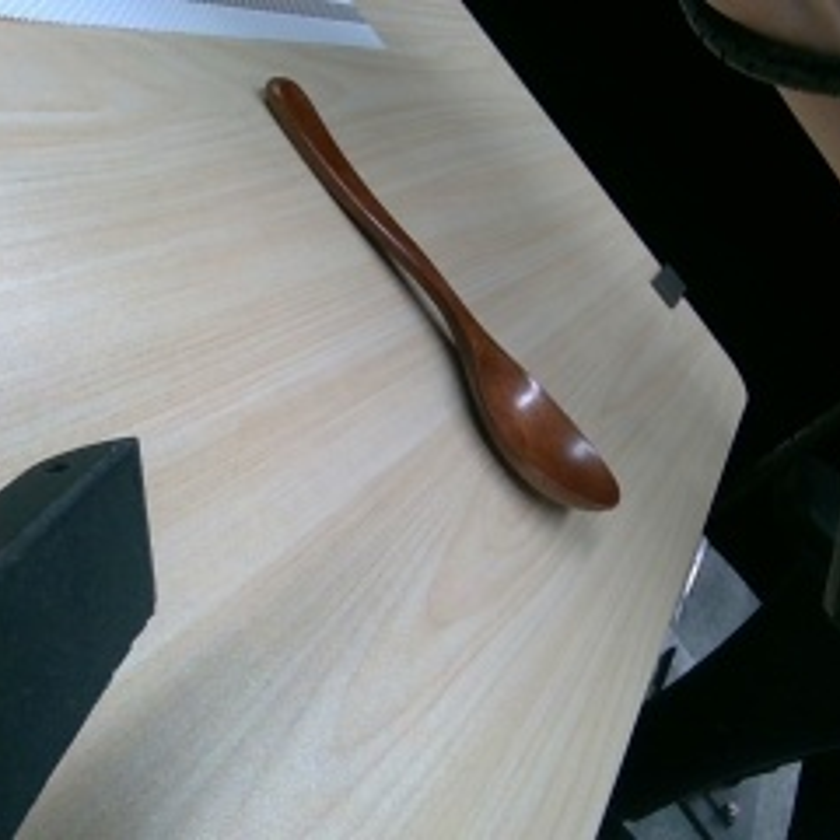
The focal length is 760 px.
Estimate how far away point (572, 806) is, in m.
0.189
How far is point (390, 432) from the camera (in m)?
0.216
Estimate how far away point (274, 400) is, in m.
0.191
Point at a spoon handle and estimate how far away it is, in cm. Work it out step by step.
Pixel: (292, 110)
Edges: (271, 81), (466, 341)
Size in pixels = sqrt((466 - 271)^2 + (341 - 81)^2) = 325 px
Physical size: about 11.0 cm
Distance from the camera = focal length * physical size / size in pixels = 760 * 11.0 / 325 = 25.7 cm
